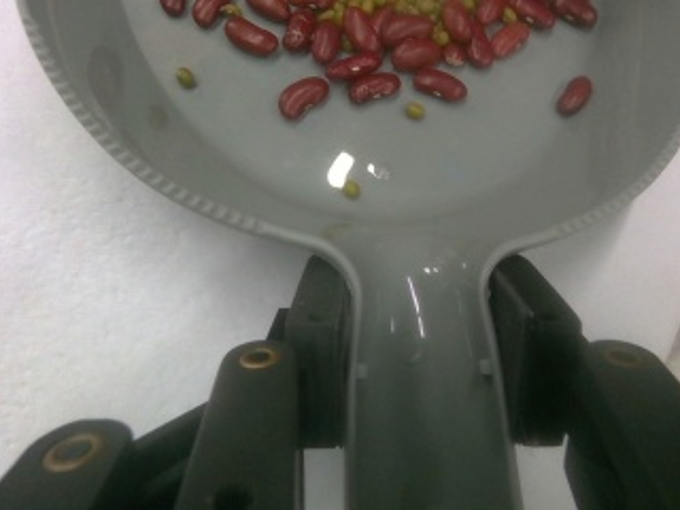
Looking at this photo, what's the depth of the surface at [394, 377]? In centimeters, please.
8.0 cm.
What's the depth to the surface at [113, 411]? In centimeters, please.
11.1 cm.
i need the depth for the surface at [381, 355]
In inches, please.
3.3 in.
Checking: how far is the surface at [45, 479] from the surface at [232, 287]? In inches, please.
2.7 in.
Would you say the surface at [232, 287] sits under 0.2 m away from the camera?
Yes.
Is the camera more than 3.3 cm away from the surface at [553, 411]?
Yes.
